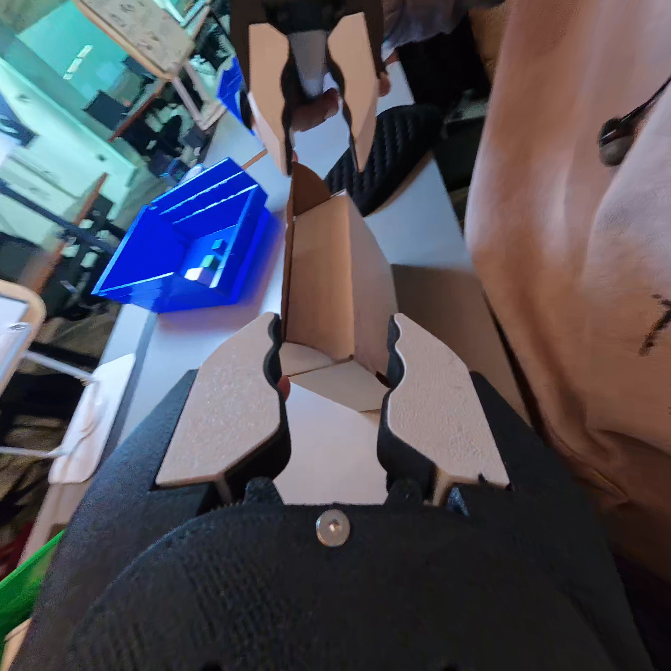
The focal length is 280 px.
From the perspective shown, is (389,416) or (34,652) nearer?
(34,652)

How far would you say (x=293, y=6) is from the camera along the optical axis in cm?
18.4

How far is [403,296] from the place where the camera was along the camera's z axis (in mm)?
285

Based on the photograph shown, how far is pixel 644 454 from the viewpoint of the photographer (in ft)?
0.512

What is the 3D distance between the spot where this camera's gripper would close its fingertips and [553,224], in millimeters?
169

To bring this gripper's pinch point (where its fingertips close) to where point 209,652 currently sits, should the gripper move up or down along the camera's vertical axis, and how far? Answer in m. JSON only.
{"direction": "down", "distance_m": 0.051}

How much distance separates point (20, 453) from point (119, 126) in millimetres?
3592

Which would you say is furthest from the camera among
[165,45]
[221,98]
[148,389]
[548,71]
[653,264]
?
[165,45]

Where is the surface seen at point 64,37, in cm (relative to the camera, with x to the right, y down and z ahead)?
(-401.0, -441.9, 417.1)

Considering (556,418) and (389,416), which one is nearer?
(389,416)

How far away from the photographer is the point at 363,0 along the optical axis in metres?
0.184

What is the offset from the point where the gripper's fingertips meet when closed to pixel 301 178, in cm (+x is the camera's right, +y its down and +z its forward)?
(-2.5, -10.6, 6.2)

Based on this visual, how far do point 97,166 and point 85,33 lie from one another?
1.811 m

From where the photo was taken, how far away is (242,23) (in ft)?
0.606

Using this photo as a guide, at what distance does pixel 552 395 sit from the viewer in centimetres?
18.8

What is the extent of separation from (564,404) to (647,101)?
160mm

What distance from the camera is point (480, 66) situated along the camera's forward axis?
803 millimetres

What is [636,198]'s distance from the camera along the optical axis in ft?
0.400

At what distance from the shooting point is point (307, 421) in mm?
283

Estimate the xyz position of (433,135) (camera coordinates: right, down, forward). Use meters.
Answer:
(0.122, -0.250, 0.351)

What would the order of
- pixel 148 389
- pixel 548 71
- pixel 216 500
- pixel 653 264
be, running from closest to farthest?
pixel 216 500, pixel 653 264, pixel 548 71, pixel 148 389

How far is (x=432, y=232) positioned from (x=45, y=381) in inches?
91.27

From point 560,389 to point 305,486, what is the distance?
0.215m

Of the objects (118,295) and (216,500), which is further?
(118,295)

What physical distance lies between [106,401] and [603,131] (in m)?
0.719

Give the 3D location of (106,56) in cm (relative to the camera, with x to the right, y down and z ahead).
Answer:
(-364.3, -443.1, 447.0)

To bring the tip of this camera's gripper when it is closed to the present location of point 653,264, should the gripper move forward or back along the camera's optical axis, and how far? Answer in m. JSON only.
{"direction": "back", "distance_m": 0.021}
